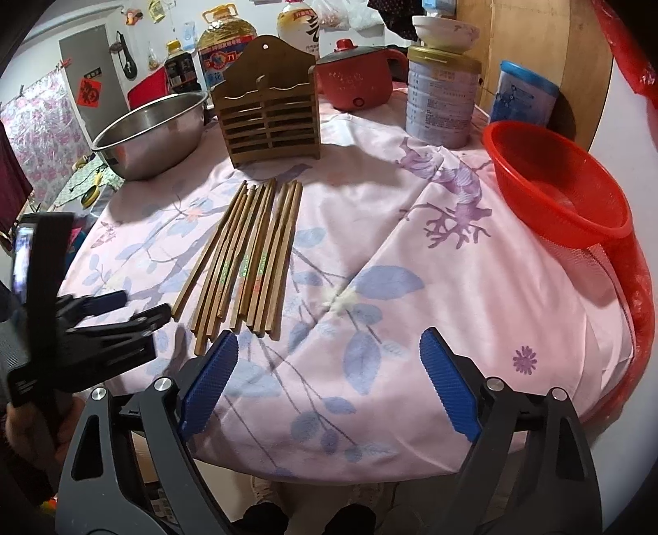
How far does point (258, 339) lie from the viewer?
0.196 meters

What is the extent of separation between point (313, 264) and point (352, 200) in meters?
0.101

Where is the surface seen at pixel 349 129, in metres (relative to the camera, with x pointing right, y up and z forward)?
(0.036, 0.245, 0.415)

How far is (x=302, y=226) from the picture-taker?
272 millimetres

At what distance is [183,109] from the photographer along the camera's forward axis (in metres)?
0.446

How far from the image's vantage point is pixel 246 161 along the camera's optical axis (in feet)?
1.180

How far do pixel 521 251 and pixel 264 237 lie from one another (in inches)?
11.30

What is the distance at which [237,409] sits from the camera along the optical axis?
0.506 ft

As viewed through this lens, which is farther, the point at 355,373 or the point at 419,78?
the point at 419,78

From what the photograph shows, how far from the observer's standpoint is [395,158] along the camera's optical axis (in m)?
0.351

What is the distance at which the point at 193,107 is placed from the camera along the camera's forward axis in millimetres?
339

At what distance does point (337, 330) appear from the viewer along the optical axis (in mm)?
198

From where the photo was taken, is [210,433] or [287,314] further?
[287,314]

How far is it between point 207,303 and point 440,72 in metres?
0.438

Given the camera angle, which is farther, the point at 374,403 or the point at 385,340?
the point at 385,340

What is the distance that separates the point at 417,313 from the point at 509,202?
19.7cm

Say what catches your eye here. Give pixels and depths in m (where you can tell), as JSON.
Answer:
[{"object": "slatted wooden holder", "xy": [267, 111], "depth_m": 0.298}, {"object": "red electric pot", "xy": [358, 82], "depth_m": 0.407}, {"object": "blue canister", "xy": [527, 99]}, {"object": "steel bowl", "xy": [152, 132], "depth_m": 0.299}, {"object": "red basket", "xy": [555, 185]}]

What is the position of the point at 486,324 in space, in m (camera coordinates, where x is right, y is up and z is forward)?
(0.136, -0.052, 0.184)
